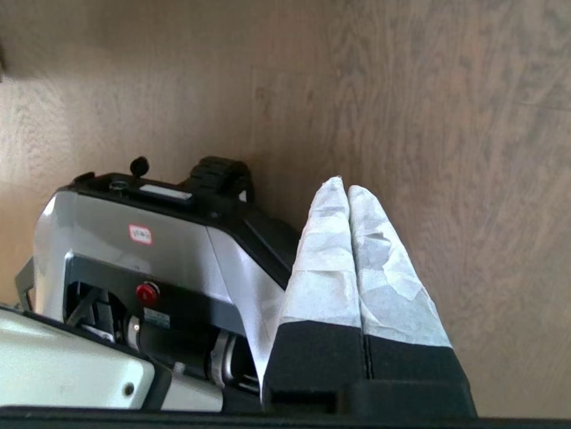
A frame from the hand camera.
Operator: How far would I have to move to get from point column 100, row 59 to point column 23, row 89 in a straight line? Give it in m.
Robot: About 0.210 m, straight-line.
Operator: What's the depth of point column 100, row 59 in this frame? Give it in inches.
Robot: Depth: 27.0 in.
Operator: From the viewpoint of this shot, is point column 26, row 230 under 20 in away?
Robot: No.
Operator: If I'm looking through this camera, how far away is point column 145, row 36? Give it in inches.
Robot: Estimated at 25.0 in.
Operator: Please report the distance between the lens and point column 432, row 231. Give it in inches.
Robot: It's 24.0 in away.
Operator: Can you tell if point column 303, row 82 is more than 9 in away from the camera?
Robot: Yes.
